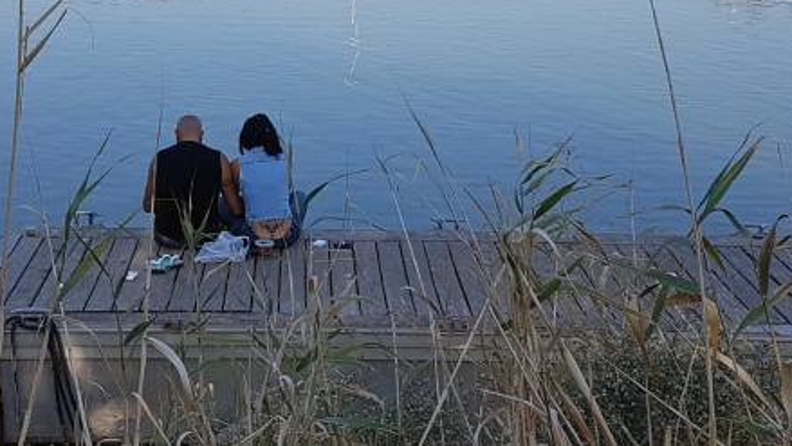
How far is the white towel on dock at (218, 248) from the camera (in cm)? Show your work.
Edges: (196, 252), (249, 250)
Actual span ~ 24.2 cm
Apparent span = sqrt((249 - 196)**2 + (252 - 250)**2) = 53 px
Focal length ~ 1320 px
Distance = focal length * actual span / apparent span = 1320 * 24.2 / 53 = 602.7 cm
